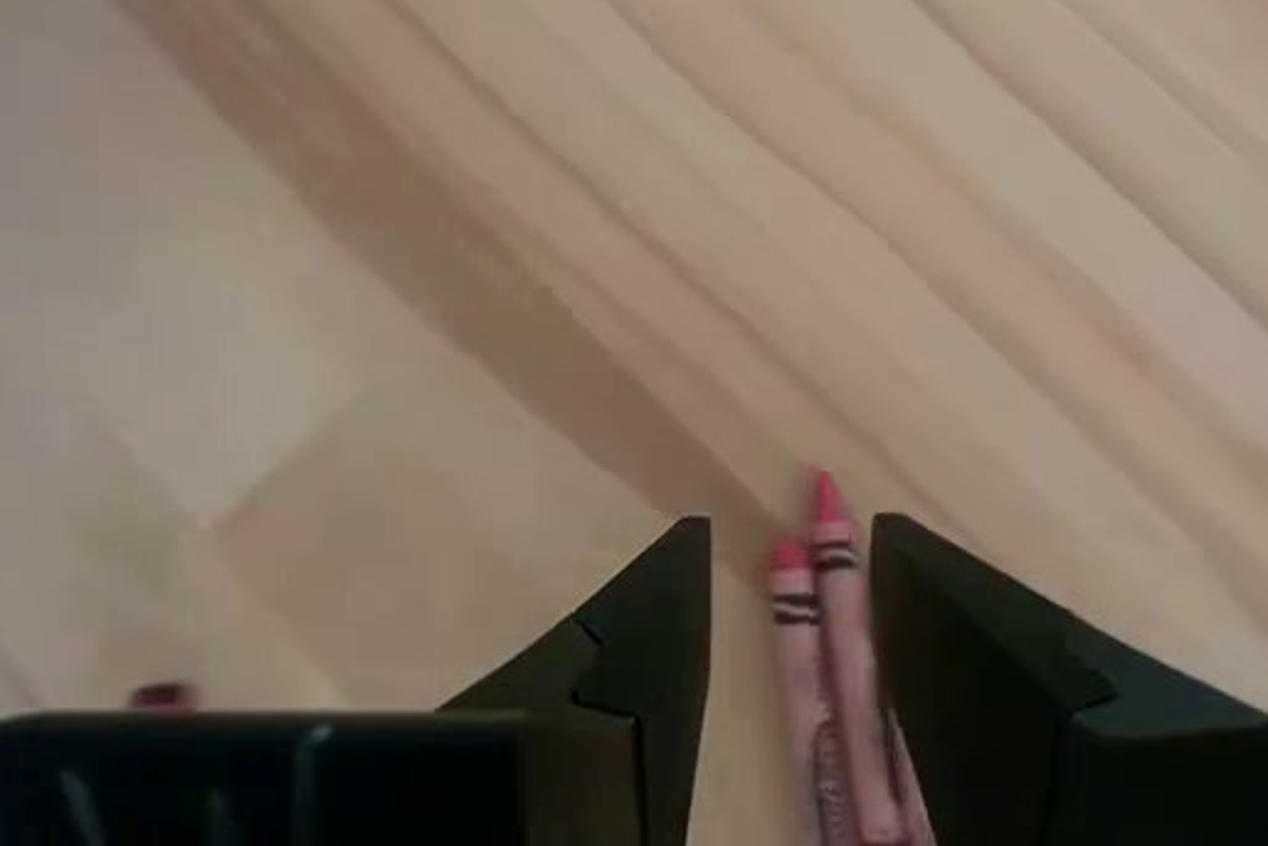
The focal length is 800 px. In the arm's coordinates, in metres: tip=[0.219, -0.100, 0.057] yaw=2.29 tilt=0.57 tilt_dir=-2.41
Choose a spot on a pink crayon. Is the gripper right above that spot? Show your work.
Pink crayon: at (825, 807)
Where the gripper would land: (776, 555)
Gap right in the image: about 0.010 m
Gap up in the image: about -0.051 m
Image right, in the arm's axes = (cos(yaw), sin(yaw)) = (cos(2.29), sin(2.29)) = (-0.659, 0.752)
Image up, in the arm's axes = (-sin(yaw), cos(yaw)) = (-0.752, -0.659)
Move = gap right * image right + gap up * image up = 0.010 * (-0.659, 0.752) + (-0.051) * (-0.752, -0.659) = (0.032, 0.041) m
Target = tip + move = (0.219, -0.100) + (0.032, 0.041) = (0.251, -0.059) m
Distance to move = sqrt(0.032^2 + 0.041^2) = 0.052 m
Lined up (within 0.02 m)? 0.052 >= 0.02, so no
